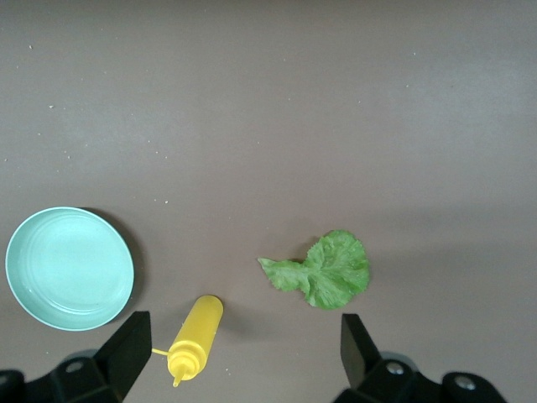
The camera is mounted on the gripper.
Q1. When swapping the green lettuce leaf and the yellow squeeze bottle near (x=187, y=354), which object travels toward the left of the frame: the yellow squeeze bottle near (x=187, y=354) or the green lettuce leaf?
(1) the yellow squeeze bottle
(2) the green lettuce leaf
A1. 2

Q2. Suppose the picture is spun 180°: on which side of the green lettuce leaf does the yellow squeeze bottle near (x=187, y=354) land, left or right?
(1) left
(2) right
A2. 2

Q3. If you read the image row by row starting at the top edge, which of the yellow squeeze bottle near (x=187, y=354) or the green lettuce leaf comes up first?
(1) the yellow squeeze bottle
(2) the green lettuce leaf
A3. 2

